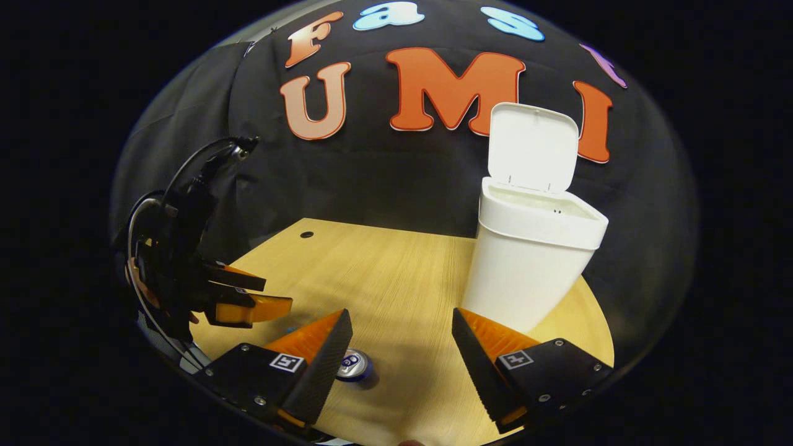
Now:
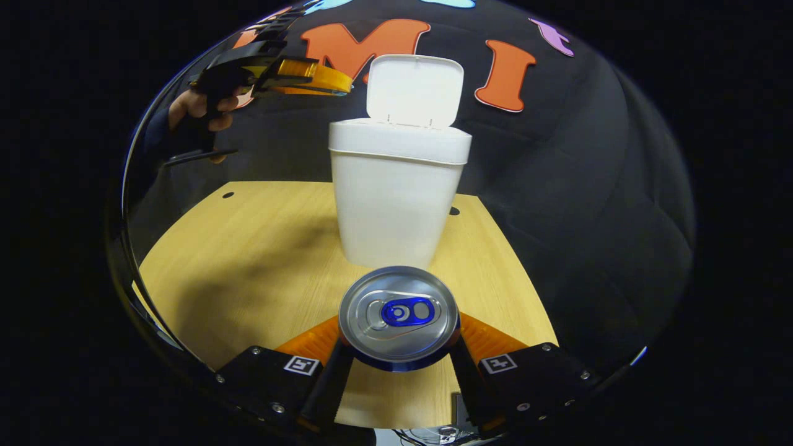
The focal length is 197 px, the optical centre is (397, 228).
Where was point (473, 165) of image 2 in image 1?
hidden
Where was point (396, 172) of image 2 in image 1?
[549, 257]
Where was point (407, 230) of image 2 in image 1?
[536, 300]
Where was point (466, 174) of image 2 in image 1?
hidden
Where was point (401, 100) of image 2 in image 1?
[523, 161]
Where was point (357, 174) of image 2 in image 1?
[514, 256]
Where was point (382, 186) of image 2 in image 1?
[533, 267]
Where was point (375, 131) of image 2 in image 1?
[544, 220]
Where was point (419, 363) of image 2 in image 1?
on the gripper
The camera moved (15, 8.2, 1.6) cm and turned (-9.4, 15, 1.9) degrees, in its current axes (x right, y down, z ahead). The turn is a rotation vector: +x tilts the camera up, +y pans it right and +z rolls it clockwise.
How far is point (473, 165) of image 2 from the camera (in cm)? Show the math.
Match in image 1: hidden, so can't triangulate
Depth by eye ≈ 56.6 cm
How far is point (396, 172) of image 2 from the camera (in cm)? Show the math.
Match in image 1: (549, 257)
Lens distortion: too large to triangulate
Depth by eye ≈ 24.6 cm
